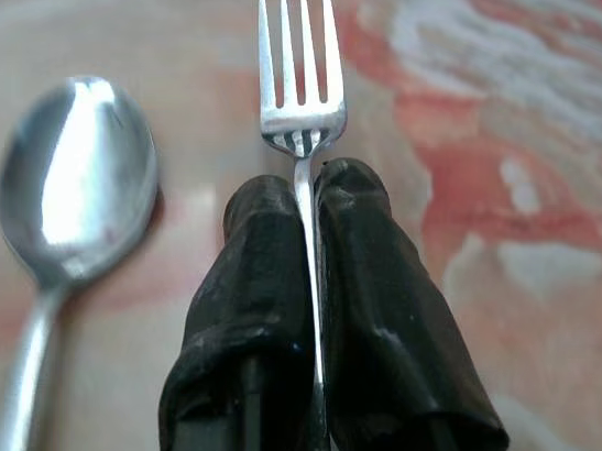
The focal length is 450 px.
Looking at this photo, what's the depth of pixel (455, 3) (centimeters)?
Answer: 22.8 centimetres
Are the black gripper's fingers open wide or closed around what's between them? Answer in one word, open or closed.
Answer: Closed
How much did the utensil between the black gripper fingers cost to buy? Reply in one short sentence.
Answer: I can't tell its price from the photo.
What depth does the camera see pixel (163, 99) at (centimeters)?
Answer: 15.0 centimetres
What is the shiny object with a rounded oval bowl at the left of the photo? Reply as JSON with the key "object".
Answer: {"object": "spoon"}
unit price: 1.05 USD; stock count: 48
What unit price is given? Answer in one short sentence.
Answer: The unit price is 1.05 USD.
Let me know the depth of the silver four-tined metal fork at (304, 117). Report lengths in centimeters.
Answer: 12.7 centimetres
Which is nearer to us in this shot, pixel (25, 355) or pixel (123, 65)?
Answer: Pixel (25, 355)
